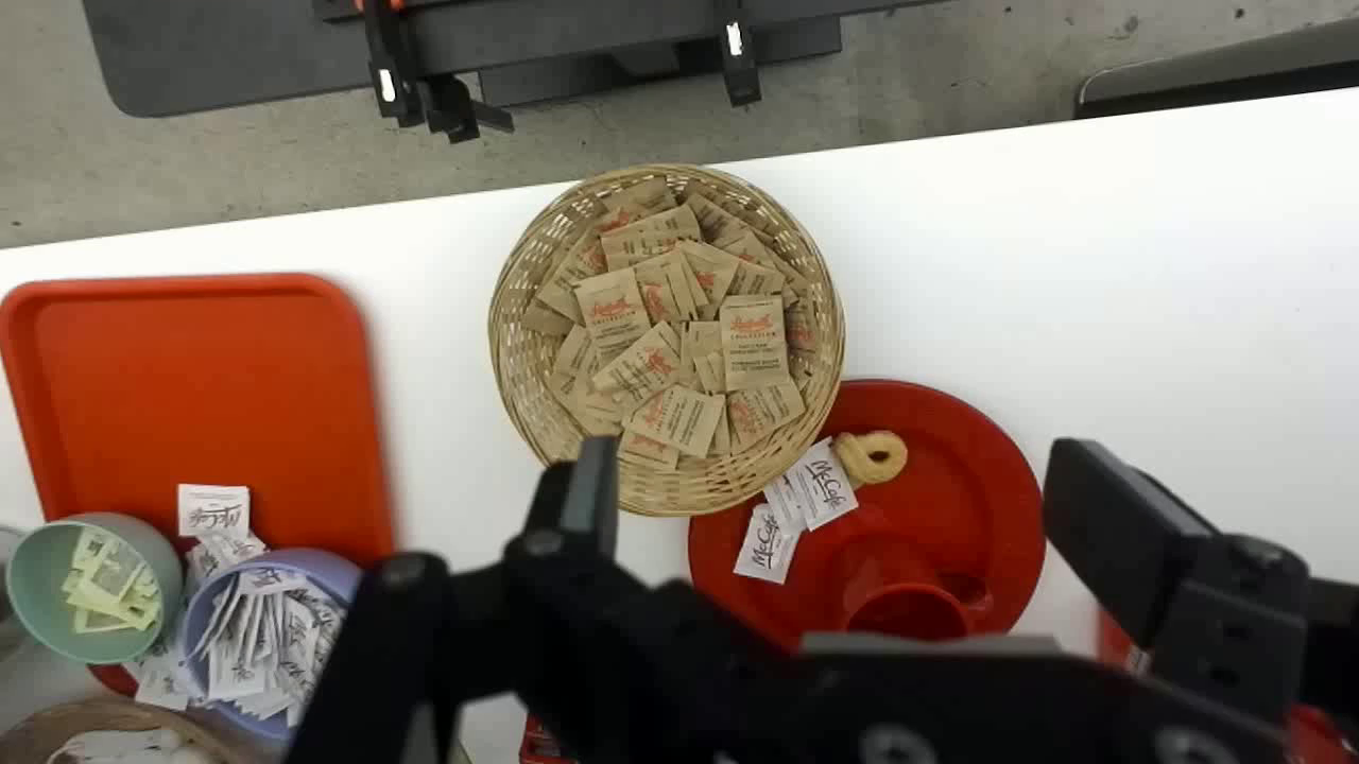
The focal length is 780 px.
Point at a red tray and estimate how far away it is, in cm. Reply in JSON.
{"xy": [202, 393], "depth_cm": 62.9}
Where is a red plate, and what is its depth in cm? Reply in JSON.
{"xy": [987, 479], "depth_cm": 59.1}
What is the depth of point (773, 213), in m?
0.489
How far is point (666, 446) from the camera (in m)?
0.562
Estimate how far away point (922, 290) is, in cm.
56.4
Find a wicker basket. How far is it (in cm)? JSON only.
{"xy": [514, 317], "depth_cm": 52.6}
